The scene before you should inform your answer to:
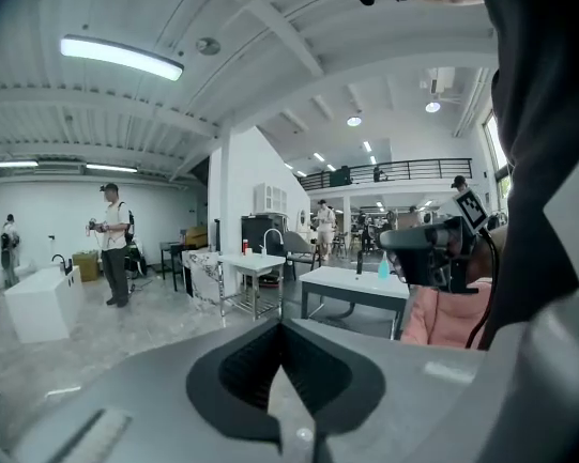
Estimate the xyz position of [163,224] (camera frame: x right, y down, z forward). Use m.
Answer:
(-3.820, -0.269, 4.066)

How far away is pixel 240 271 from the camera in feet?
5.562

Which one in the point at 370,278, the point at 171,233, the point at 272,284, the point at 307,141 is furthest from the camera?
the point at 307,141

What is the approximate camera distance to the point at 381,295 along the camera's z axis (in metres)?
0.812

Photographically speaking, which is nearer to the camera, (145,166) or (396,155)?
(145,166)

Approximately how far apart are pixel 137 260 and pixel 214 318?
2840 millimetres

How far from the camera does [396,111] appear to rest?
497.8 centimetres

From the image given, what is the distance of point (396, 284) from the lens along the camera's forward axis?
900 mm

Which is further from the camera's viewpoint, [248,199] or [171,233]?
[171,233]

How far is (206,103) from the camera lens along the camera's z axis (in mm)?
1727

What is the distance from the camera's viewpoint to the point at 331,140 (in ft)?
21.997

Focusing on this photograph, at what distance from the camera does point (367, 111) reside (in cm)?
555.4

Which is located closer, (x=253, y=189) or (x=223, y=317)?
(x=223, y=317)

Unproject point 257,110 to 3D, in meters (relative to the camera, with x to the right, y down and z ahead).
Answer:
(-0.386, -1.555, 1.767)

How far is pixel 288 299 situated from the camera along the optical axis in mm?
1760

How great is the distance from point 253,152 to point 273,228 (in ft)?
7.993

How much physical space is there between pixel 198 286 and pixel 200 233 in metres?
1.456

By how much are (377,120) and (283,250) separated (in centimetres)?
691.0

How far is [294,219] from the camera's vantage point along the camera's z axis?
16.430 feet

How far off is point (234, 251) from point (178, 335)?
127.7cm

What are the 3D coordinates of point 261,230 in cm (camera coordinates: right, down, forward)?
(-37.9, -1.6, 216.6)

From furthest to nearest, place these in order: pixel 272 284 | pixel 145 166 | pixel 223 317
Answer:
pixel 145 166
pixel 272 284
pixel 223 317

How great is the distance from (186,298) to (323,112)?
26.285ft
